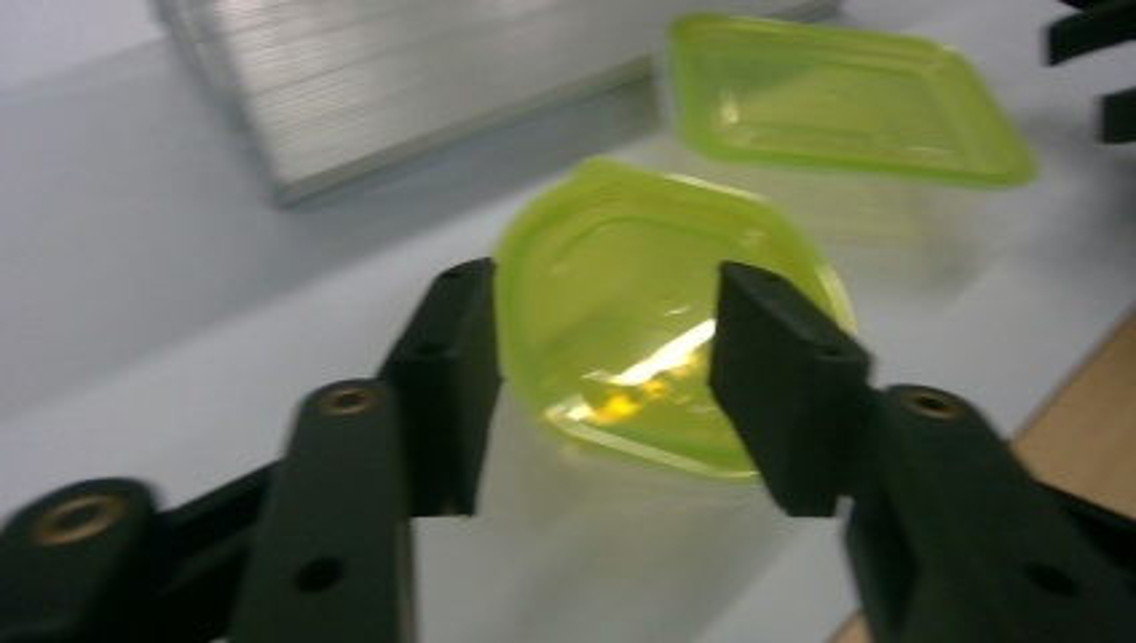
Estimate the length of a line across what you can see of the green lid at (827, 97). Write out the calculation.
Physical size ≈ 15.2 cm
Edges: (671, 82), (1002, 115)
Size in pixels = sqrt((1002 - 671)^2 + (115 - 82)^2) = 333 px
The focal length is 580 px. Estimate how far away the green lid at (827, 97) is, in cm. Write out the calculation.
Distance = focal length * physical size / size in pixels = 580 * 15.2 / 333 = 26.5 cm
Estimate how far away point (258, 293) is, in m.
0.224
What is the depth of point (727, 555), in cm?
18.5
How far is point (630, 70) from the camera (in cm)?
31.0
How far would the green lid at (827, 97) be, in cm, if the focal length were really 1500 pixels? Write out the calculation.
Distance = focal length * physical size / size in pixels = 1500 * 15.2 / 333 = 68.5 cm
